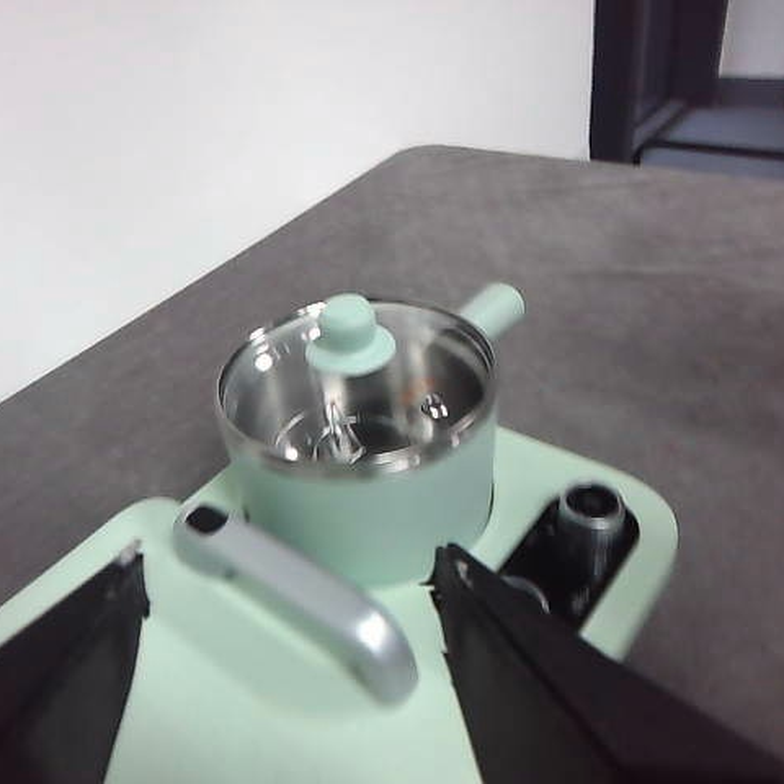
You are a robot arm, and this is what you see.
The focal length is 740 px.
What advance is still needed to bring the fingertips level with the mint-green steamer pot seen at (358, 481)? 214 millimetres
What is the lateral distance, with direction, from the gripper tips to the chrome handle seen at (296, 590)? Right 2 millimetres
What's the camera depth reading for the chrome handle seen at (296, 590)? 329 millimetres
in the cam frame, jaws up or down toward the chrome handle seen at (296, 590) Down
Sideways move to line up with the mint-green steamer pot seen at (358, 481), please. Right 32 millimetres
